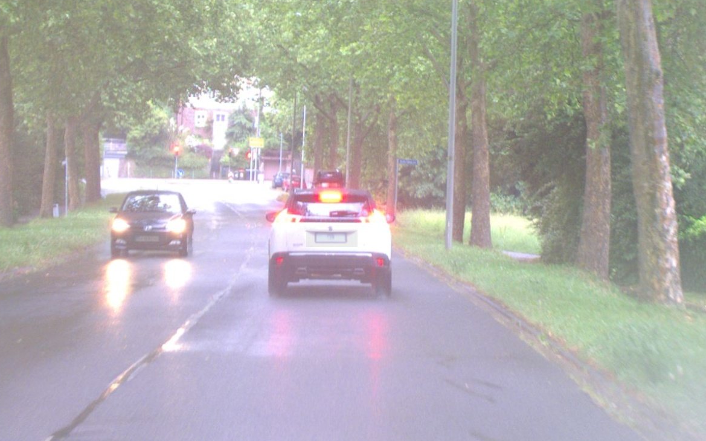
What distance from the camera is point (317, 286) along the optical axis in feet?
94.0

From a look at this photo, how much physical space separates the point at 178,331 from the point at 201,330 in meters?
0.95

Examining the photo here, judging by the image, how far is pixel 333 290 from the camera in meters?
28.9

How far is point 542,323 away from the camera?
905 inches

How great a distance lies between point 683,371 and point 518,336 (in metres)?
5.46

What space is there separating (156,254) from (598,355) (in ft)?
95.4

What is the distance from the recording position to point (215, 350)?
18460 millimetres

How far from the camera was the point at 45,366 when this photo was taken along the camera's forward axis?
55.7ft

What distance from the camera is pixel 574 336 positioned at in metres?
20.6

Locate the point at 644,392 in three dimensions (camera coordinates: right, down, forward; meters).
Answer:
(2.13, 1.25, 15.10)

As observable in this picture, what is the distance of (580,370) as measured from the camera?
1702 cm

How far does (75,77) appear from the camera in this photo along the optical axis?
226 feet

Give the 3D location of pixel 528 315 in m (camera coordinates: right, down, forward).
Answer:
(2.06, 1.11, 24.33)

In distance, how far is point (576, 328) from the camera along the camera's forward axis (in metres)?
21.2

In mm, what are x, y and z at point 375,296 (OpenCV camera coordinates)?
(296, 1000, 27393)
